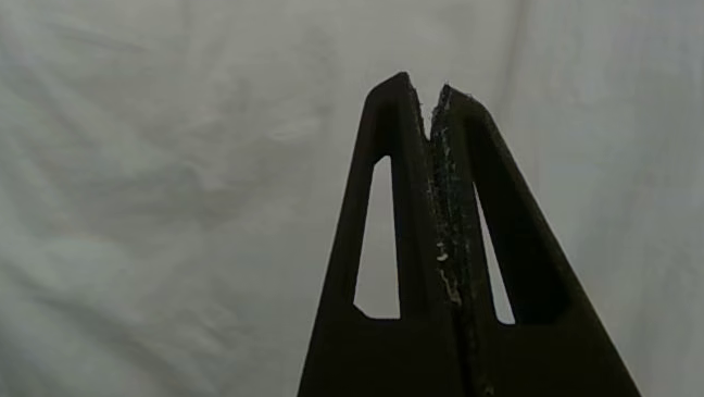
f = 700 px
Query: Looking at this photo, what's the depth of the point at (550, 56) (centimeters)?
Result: 29.4
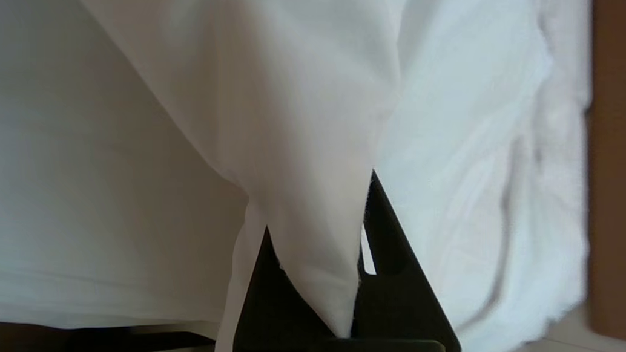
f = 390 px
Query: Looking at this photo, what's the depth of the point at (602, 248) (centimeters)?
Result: 125.9
